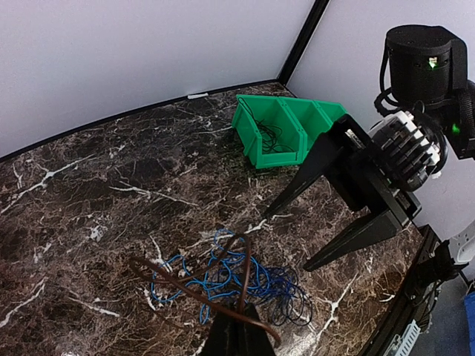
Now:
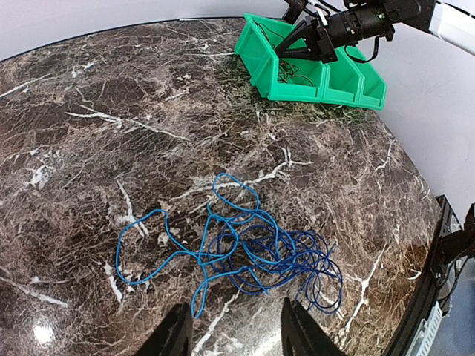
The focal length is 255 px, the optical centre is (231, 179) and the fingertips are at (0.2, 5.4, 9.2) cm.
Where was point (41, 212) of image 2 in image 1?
[99, 257]
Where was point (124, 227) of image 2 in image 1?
[156, 266]
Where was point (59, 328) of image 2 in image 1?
[113, 330]
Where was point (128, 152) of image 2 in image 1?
[156, 216]
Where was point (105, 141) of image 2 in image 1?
[140, 208]
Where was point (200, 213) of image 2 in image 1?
[206, 256]
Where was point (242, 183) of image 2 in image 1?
[235, 234]
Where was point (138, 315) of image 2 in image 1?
[165, 321]
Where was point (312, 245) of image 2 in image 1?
[287, 276]
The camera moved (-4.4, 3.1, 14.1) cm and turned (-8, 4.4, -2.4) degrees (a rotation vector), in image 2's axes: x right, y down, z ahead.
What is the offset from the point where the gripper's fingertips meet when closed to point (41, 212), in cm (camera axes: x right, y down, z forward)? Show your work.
Match in image 1: (99, 257)
Lens distortion: too large to triangulate
Depth: about 21.3 cm
Right of the camera: about -19.8 cm
Down from the camera: about 3.5 cm
Offset = (right, down, depth) - fingertips = (-19.8, 3.5, 21.3) - (0.2, 5.4, 9.2) = (-20.0, -1.9, 12.1) cm
Would closing now pinch that exact spot? no
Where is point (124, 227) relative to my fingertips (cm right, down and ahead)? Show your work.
Match in image 1: (156, 266)
Lens distortion: small
Corrected for the turn = (156, 266) rotated by (8, -4.4, 2.4) degrees = (134, 226)
Shift in x = 134 - 124 = 10 px
Pixels from centre = 134 - 231 = -97 px
Depth = (focal length * move right - pixels from centre * move ahead) / shift = (255 * (-4.4) - (-97) * 14.1) / 10 = (-1122 - (-1367.7)) / 10 = 245.7 / 10 = 24.6 cm
Right of the camera: about -11.1 cm
Down from the camera: about 5.0 cm
Offset = (right, down, depth) - fingertips = (-11.1, 5.0, 24.6) - (0.2, 5.4, 9.2) = (-11.3, -0.4, 15.4) cm
Would closing now pinch that exact spot? no
